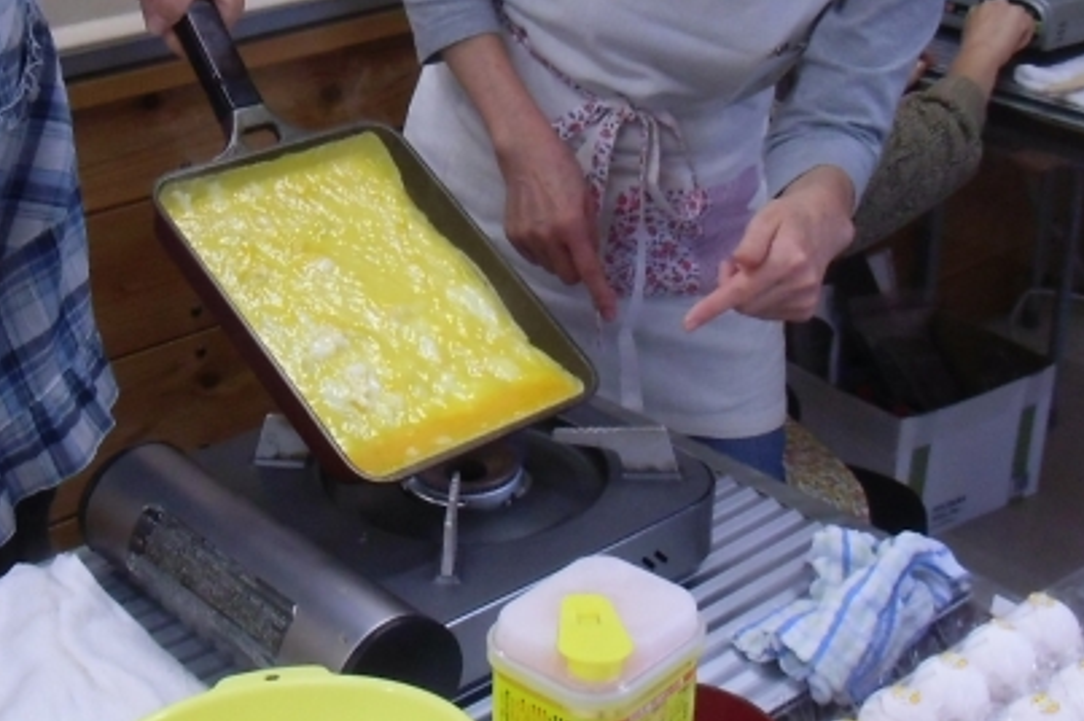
Query: From the camera, how far is the beaten egg in pan located at x=364, y=302? Give it in metres. Digits only.
Result: 1.34
Query: For a two-finger grasp, how wide is the rectangular tamagoyaki pan located at x=423, y=200? Give it in metres. Digits only.
Result: 0.17
Query: Can you estimate how wide the beaten egg in pan located at x=364, y=302 actually is? Give it in metres. Digits only.
Result: 0.13
